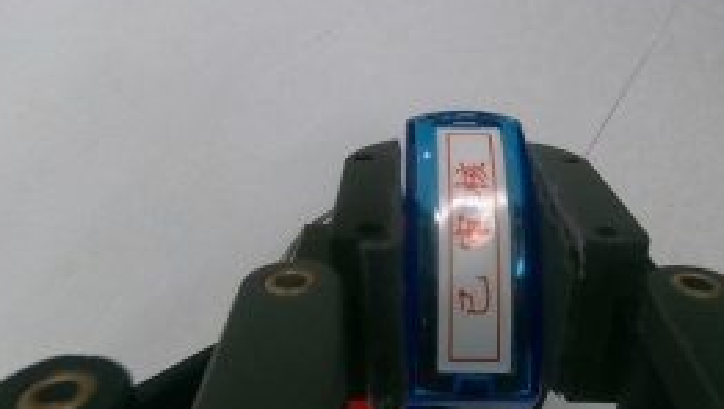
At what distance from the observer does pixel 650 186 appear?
0.542 feet

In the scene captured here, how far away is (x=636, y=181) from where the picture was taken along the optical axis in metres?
0.166

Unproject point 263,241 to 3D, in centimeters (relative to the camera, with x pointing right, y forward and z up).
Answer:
(-2.5, 16.0, -1.0)

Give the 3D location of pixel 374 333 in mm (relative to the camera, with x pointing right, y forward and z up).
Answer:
(2, 85, -18)

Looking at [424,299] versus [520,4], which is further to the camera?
[520,4]

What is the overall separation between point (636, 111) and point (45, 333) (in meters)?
0.172

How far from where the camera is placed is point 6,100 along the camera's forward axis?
181mm

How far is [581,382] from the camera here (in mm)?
85

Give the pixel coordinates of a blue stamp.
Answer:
[476, 263]

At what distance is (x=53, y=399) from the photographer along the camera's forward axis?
0.213 ft

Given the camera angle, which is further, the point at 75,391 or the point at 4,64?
the point at 4,64

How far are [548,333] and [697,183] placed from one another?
107 mm

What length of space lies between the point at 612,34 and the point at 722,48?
3.7cm

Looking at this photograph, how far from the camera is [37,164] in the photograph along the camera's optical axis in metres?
0.172

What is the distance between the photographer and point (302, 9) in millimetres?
195

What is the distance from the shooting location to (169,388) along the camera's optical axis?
75mm

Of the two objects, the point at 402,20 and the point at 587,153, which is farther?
the point at 402,20

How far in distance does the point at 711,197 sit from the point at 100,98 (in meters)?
0.177
